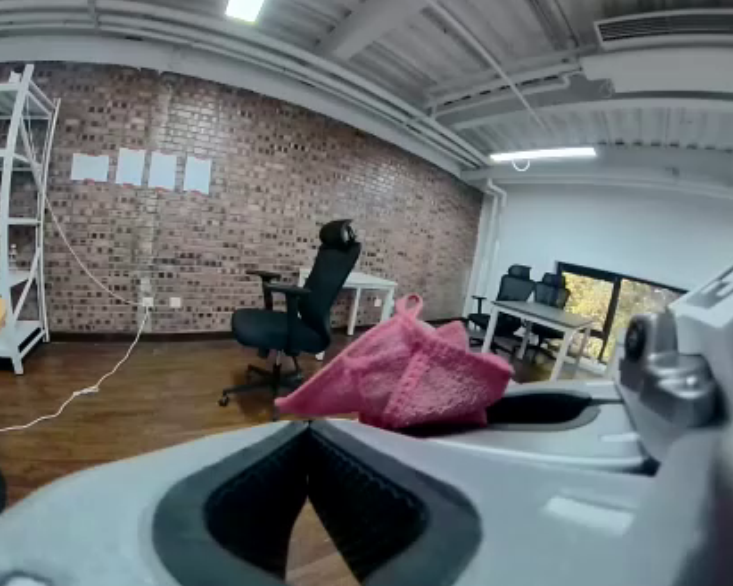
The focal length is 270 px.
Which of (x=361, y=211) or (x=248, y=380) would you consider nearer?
(x=248, y=380)

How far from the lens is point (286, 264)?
257.4 cm

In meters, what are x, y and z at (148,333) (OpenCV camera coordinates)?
(-1.840, 0.366, 1.826)

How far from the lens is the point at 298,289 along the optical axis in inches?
50.78

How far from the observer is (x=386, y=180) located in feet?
10.441

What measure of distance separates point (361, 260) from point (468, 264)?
250.5 centimetres

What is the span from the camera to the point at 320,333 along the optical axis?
60.26 inches

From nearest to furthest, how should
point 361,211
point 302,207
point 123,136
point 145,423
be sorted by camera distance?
point 145,423, point 123,136, point 302,207, point 361,211

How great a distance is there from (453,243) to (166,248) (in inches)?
158.42

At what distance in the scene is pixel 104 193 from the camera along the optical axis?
1383 mm

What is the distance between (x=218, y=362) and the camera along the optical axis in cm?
188.4

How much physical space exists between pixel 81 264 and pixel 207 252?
1.047 meters

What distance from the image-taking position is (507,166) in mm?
3669

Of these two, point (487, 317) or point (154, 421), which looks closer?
point (154, 421)

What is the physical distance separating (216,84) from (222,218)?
47.63 inches

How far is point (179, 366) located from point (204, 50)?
8.815 ft

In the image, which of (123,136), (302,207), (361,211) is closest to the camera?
(123,136)

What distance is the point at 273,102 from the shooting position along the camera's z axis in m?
2.098

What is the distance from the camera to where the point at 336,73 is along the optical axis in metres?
1.957

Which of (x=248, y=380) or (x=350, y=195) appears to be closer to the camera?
(x=248, y=380)

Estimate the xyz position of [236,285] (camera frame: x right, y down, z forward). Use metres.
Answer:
(-1.187, -0.067, 2.280)

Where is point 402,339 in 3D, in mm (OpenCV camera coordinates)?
(16, 21, 123)

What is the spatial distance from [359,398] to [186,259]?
2.376m
